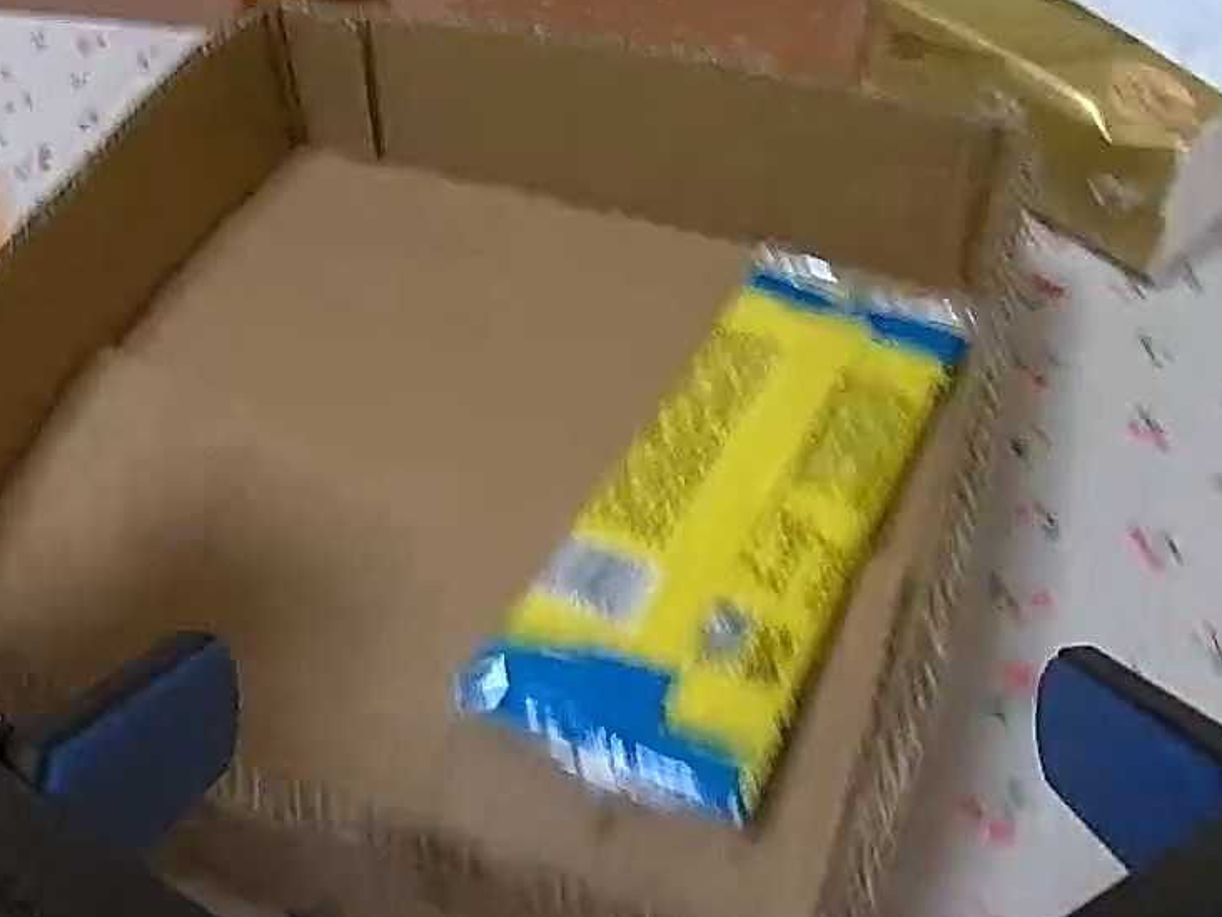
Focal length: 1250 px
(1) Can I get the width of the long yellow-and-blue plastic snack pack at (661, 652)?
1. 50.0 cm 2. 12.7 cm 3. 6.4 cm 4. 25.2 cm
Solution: 3
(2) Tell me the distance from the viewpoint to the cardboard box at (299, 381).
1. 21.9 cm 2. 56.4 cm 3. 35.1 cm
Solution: 3
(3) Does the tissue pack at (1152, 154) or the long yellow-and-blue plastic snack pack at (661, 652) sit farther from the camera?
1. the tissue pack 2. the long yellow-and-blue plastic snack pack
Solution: 1
